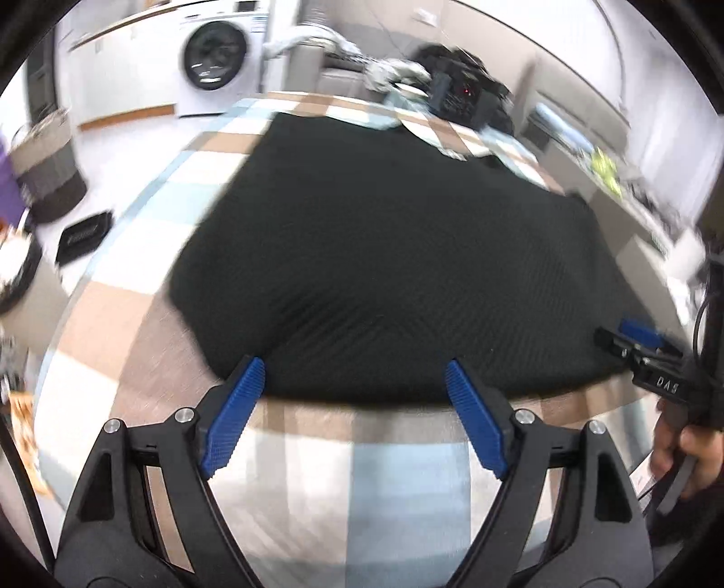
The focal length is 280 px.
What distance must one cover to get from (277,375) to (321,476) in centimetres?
5.5

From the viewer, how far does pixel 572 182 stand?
654 mm

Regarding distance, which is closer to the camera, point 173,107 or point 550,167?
point 550,167

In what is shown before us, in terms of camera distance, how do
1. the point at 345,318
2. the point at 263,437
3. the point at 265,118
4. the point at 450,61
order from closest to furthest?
the point at 263,437 < the point at 345,318 < the point at 265,118 < the point at 450,61

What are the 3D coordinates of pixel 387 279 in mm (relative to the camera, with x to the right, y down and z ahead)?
(21, -4, 174)

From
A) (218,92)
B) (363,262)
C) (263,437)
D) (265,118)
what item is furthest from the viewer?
(218,92)

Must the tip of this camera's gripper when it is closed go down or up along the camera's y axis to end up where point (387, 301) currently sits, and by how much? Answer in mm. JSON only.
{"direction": "up", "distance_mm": 26}

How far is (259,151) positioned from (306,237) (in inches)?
5.35

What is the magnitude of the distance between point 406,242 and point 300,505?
0.18 m

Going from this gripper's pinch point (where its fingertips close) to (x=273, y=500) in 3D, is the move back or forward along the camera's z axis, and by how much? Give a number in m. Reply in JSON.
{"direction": "back", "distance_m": 0.033}

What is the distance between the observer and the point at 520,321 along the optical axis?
0.18m

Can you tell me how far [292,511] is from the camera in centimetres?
9.6

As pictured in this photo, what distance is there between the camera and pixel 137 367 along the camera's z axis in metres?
0.12

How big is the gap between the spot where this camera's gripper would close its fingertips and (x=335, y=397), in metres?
0.02

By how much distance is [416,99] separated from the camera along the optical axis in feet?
3.36

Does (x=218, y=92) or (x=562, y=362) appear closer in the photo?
(x=562, y=362)

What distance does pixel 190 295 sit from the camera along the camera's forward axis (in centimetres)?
14.1

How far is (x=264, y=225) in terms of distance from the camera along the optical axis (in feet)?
0.59

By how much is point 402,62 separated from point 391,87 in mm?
216

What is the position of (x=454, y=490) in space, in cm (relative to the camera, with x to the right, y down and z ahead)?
(5.4, 10.9, 11.3)

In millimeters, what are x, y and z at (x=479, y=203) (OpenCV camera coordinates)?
(137, -91, 274)

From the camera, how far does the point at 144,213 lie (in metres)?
0.19

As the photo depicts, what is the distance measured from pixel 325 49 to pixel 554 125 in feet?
6.34

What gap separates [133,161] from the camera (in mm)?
1006

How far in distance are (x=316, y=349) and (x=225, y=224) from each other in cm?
10.7

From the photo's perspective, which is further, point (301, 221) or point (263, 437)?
point (301, 221)

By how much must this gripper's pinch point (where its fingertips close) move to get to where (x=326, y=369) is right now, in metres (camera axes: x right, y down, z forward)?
(-0.013, 0.006, 0.003)
